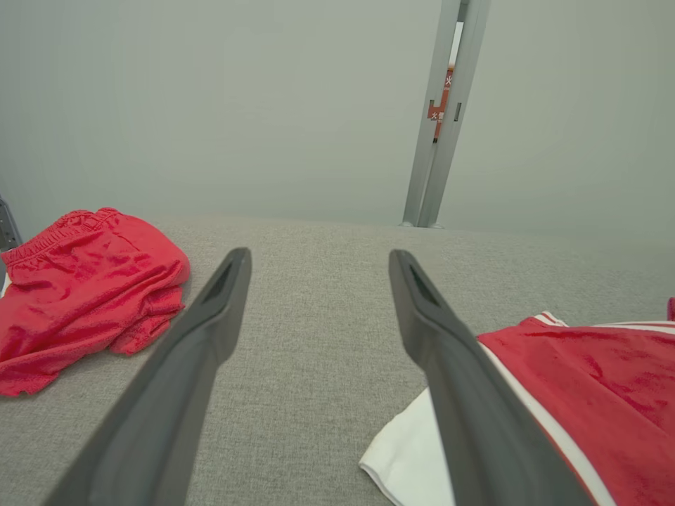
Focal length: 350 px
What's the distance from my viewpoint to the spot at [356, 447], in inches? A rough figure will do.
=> About 8in from the camera.
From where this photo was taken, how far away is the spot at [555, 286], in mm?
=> It's about 363mm away.
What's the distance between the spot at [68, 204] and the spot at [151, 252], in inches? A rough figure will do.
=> Estimated: 26in.
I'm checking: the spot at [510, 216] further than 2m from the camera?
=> No
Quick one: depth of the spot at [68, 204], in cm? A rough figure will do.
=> 73cm from the camera.
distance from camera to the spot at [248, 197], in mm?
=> It's 739mm away.
